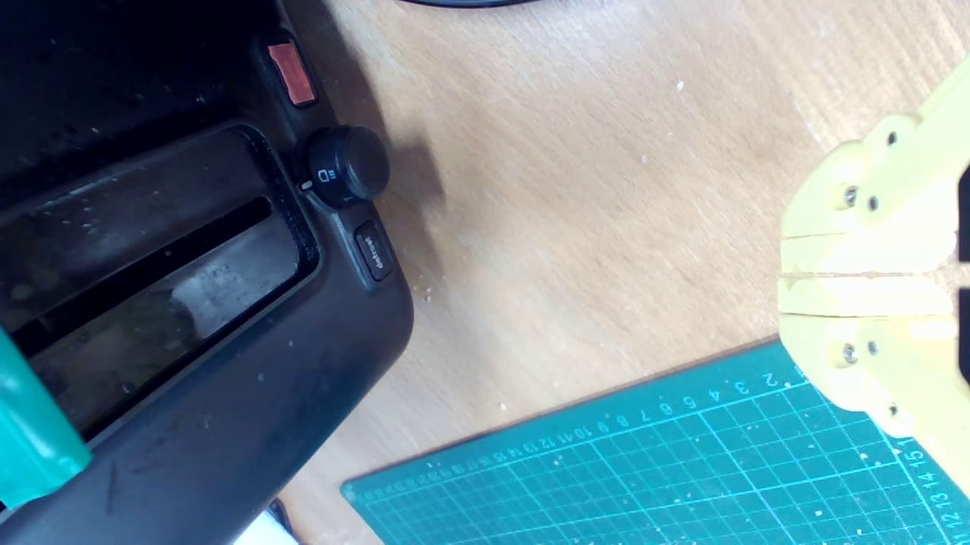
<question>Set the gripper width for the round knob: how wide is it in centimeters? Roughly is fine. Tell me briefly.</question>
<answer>Around 4 centimeters, I'd say.</answer>
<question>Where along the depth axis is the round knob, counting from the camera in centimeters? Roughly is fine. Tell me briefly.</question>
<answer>It's about 25 centimeters away.</answer>
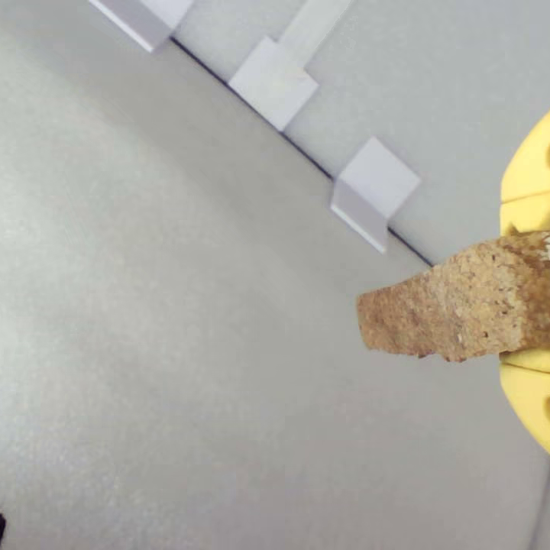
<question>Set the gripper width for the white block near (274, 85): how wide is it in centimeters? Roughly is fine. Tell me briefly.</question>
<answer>Around 7 centimeters, I'd say.</answer>
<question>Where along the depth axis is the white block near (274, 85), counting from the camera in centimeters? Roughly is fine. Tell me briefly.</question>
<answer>It's about 59 centimeters away.</answer>
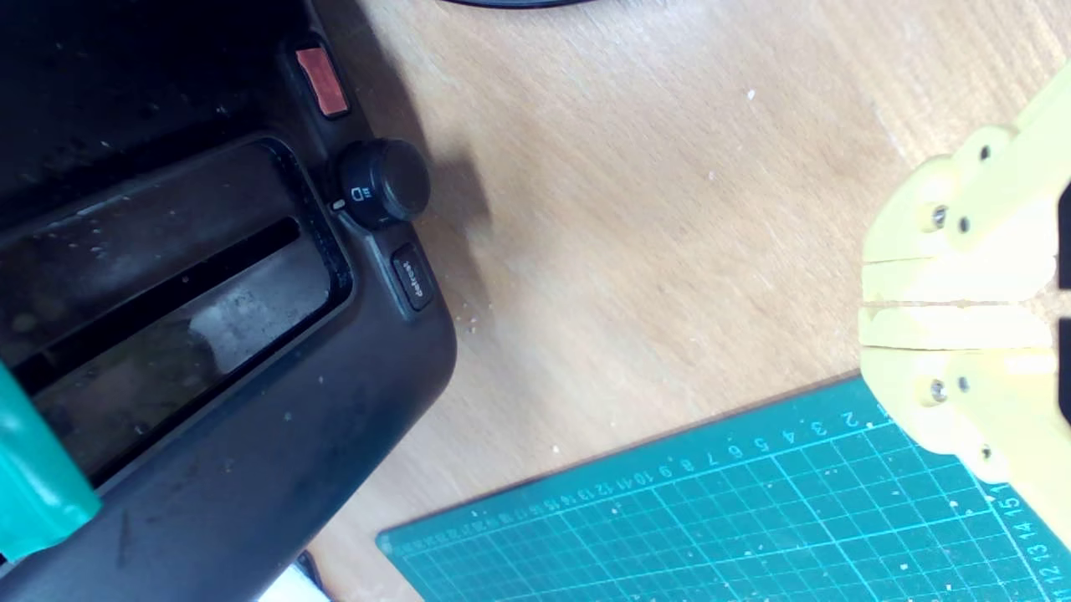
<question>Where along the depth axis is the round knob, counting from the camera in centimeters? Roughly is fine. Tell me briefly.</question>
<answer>It's about 24 centimeters away.</answer>
